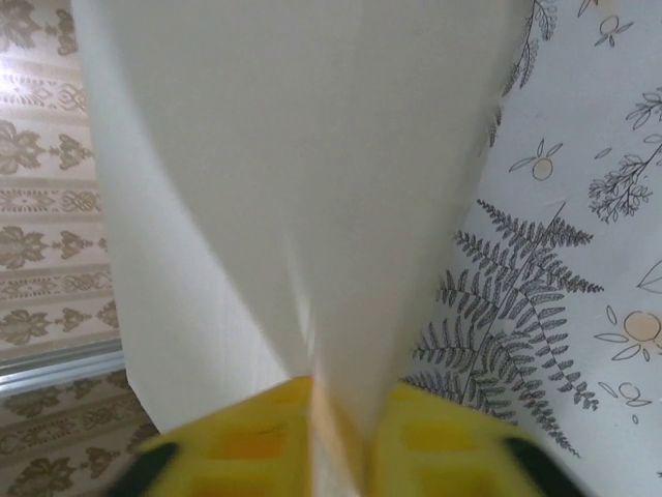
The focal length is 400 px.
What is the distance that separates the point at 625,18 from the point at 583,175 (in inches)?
2.09

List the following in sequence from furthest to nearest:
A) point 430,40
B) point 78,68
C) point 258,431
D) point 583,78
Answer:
point 78,68 > point 430,40 > point 583,78 > point 258,431

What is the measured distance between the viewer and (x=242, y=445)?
7.3 cm

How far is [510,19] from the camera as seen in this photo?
16.6 centimetres

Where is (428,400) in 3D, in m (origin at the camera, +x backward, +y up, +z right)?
(-0.077, -0.029, 0.018)

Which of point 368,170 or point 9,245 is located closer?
point 368,170

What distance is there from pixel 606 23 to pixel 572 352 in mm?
121

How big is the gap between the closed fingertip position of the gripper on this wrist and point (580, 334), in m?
0.111

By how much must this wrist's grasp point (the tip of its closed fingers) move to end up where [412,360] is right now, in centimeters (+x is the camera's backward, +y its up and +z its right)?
(-12.7, -2.7, 4.1)

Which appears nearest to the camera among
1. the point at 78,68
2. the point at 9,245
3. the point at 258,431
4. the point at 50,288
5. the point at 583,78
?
the point at 258,431

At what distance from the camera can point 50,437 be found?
0.574 m

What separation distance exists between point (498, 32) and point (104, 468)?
0.683 meters

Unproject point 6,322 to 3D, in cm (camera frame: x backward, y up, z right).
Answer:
(-58.9, -10.8, -48.4)

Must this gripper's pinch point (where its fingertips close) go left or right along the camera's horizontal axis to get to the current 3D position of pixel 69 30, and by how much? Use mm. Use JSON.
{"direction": "left", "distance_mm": 302}

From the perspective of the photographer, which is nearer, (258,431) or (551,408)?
(258,431)

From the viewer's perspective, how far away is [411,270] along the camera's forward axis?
18.9 centimetres

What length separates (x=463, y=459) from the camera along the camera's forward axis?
58 mm

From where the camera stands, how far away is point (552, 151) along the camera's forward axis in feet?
0.515

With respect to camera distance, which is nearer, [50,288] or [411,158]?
[411,158]

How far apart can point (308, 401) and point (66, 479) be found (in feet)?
2.109

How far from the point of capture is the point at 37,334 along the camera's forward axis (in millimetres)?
626

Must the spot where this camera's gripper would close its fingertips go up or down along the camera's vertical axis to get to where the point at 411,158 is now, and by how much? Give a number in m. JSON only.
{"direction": "up", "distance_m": 0.074}

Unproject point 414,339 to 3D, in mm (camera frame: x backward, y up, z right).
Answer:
(-217, -48, 43)

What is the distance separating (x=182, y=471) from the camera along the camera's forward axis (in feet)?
0.189

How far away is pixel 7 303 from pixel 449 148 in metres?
0.667

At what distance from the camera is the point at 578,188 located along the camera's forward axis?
151mm
